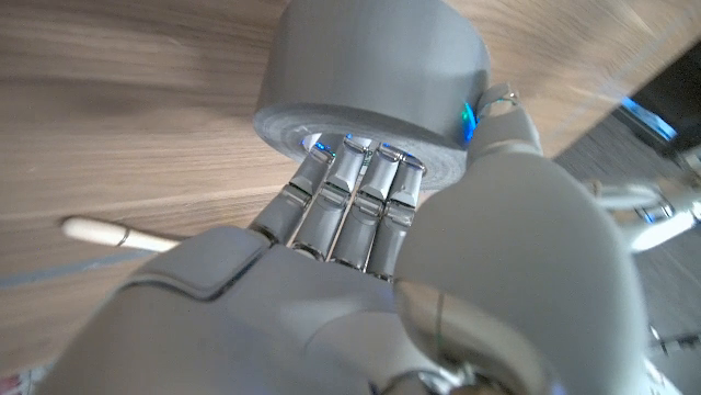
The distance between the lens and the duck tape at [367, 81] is 9 cm.
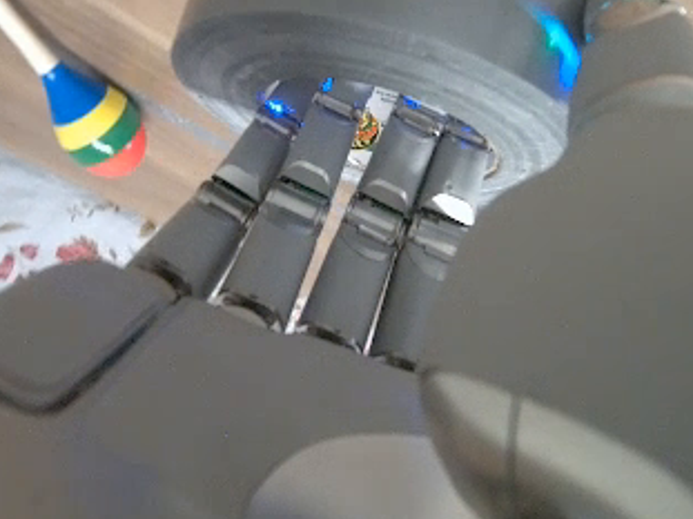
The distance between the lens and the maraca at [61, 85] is 33 cm.
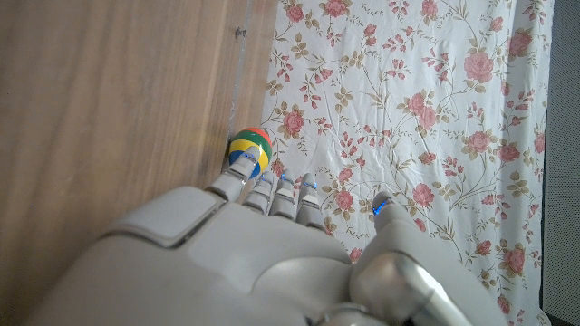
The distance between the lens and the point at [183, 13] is 13 cm.
